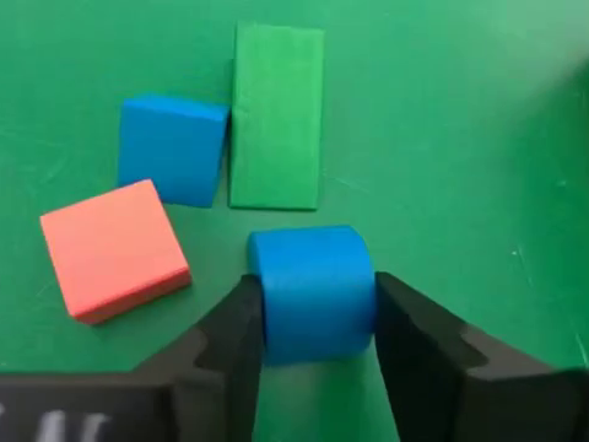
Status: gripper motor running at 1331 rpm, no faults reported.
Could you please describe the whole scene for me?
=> A dark gripper reaches in from the bottom of the view, with a blue block between its fingers. Nearby on a green surface are a red block, another blue block and a longer green block.
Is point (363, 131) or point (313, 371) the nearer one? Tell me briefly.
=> Between point (313, 371) and point (363, 131), the nearer to the camera turns out to be point (313, 371).
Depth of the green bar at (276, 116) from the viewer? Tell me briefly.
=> From where the picture was taken, the green bar at (276, 116) is about 12.8 cm away.
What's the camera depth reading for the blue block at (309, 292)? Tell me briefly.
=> From where the picture was taken, the blue block at (309, 292) is about 9.8 cm away.
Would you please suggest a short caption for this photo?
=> Gripper and colourful blocks
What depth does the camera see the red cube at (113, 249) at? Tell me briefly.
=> The range from the camera to the red cube at (113, 249) is 9.7 cm.
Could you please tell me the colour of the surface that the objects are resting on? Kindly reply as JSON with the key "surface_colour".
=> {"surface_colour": "green"}
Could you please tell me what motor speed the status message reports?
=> 1331 rpm
